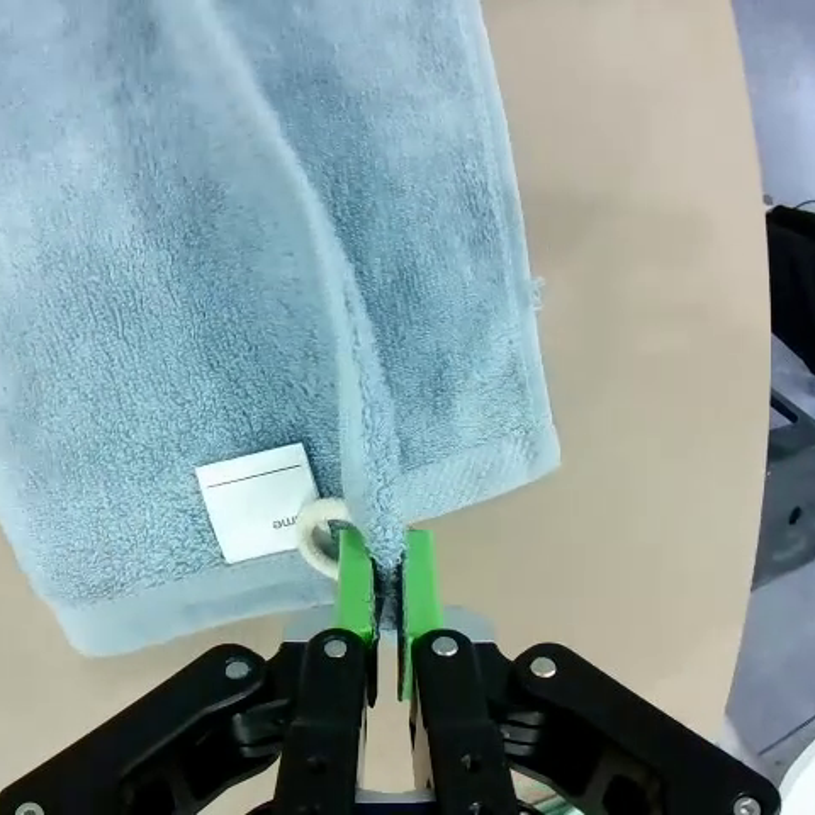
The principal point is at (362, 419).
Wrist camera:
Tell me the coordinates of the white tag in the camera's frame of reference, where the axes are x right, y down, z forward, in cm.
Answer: (-3.4, 2.2, 18.8)
